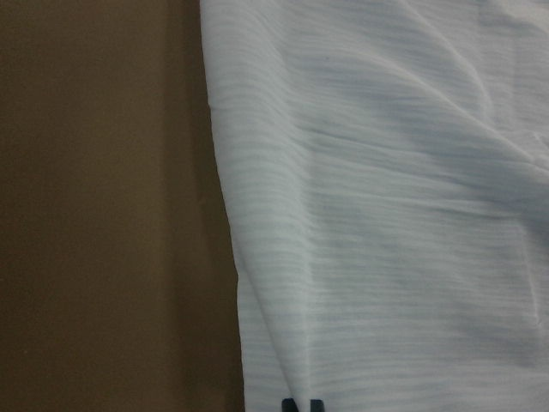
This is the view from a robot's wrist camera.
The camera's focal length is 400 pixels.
Query: What is the Euclidean distance between the spot at pixel 490,240 and the spot at pixel 503,39? (Unit: centimetres)
Result: 13.6 cm.
Query: Relative to the camera, is the spot at pixel 511,63 nearer than the spot at pixel 316,287?
Result: Nope.
Query: Which is the more distant of the spot at pixel 503,39 and the spot at pixel 23,202?
Result: The spot at pixel 503,39.
Query: Less than 23 cm between the lens and the spot at pixel 220,324?
Result: Yep.
Query: Let me check the distance from the spot at pixel 316,287 to the spot at pixel 431,81. (Unit: centimetres)
Result: 14.4 cm.
Query: How far is the spot at pixel 220,324 away from the spot at pixel 511,63? (Unit: centimetres)
Result: 24.1 cm.
